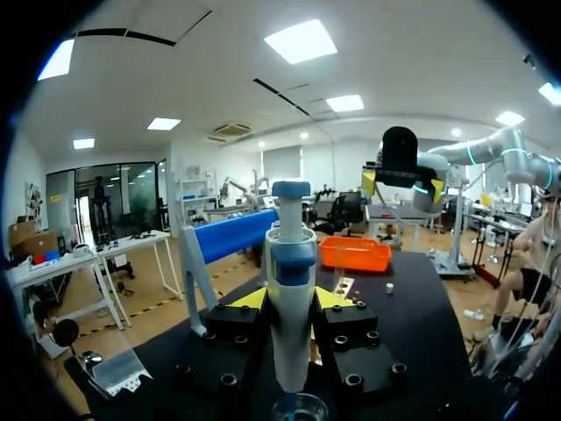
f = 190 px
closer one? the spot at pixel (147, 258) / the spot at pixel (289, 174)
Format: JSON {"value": "spot at pixel (147, 258)"}
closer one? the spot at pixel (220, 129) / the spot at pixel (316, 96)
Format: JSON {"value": "spot at pixel (316, 96)"}
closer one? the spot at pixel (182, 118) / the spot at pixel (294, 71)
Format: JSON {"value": "spot at pixel (294, 71)"}
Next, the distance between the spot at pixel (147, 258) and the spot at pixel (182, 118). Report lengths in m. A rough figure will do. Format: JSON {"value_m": 2.8}
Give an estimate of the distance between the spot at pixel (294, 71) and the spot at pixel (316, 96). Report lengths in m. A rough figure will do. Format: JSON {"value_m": 0.9}
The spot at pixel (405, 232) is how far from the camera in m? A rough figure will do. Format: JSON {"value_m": 3.7}
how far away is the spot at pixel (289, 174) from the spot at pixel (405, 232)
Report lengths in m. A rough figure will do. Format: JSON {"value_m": 4.0}
